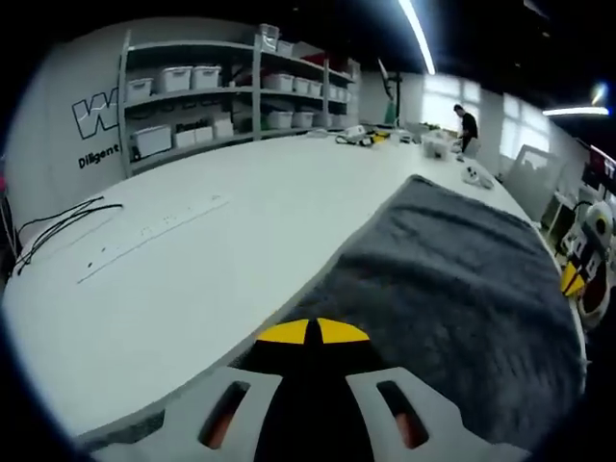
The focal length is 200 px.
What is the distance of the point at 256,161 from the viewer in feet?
1.796

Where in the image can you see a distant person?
[467, 123]

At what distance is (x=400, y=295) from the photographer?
13.8cm

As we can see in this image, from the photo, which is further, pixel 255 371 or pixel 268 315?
pixel 268 315

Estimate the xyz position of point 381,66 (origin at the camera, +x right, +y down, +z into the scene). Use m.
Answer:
(0.622, -1.465, 1.309)

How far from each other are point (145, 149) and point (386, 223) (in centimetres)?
218.2

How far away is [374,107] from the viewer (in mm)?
4396

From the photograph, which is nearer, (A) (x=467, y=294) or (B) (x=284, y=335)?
(B) (x=284, y=335)

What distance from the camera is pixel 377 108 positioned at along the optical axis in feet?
14.342

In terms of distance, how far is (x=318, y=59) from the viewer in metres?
3.132

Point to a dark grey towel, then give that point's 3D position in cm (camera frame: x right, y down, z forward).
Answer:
(452, 289), at (11.9, 4.9, 13.9)

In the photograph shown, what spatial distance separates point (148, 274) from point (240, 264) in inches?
3.94

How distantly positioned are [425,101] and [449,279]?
218.80 inches

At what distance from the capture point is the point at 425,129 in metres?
2.143

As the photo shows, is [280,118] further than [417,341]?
Yes

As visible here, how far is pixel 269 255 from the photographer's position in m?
0.188

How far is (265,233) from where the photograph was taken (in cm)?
22.2

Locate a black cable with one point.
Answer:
[58,226]

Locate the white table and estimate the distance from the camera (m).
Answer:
(192, 269), 0.165 m

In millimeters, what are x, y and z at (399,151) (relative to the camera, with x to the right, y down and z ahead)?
(406, -367, 834)

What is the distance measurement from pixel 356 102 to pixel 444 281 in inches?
195.32
